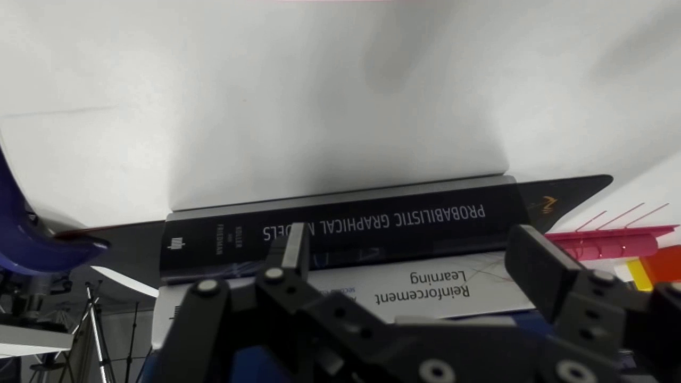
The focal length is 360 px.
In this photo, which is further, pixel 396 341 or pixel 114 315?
pixel 114 315

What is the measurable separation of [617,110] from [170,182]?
10.04 inches

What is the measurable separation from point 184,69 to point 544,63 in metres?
0.151

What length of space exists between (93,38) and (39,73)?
3.1 cm

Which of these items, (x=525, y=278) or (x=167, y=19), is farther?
(x=525, y=278)

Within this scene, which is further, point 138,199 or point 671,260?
point 671,260

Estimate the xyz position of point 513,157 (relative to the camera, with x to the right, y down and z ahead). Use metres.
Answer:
(0.115, -0.022, 0.234)

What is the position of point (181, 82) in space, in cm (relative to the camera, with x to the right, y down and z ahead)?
(-6.2, -4.4, 14.6)

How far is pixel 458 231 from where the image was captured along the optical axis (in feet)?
0.768

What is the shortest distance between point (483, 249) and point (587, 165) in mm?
101

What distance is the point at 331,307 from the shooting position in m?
0.092

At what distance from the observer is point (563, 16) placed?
0.451 ft

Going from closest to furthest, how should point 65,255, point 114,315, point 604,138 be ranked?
point 604,138 < point 65,255 < point 114,315

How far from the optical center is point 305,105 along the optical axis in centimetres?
16.7

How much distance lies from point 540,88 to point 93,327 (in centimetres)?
402.8

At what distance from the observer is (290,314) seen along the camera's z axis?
0.314 feet

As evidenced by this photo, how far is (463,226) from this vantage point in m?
0.235

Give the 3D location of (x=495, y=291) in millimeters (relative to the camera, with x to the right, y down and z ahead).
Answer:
(100, 63, 227)

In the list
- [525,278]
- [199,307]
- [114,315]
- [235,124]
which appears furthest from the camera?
[114,315]

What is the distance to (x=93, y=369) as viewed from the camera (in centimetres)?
335.7

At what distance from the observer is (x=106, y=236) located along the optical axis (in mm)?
269

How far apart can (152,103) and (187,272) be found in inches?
4.55

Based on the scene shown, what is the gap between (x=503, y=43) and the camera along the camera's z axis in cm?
14.6
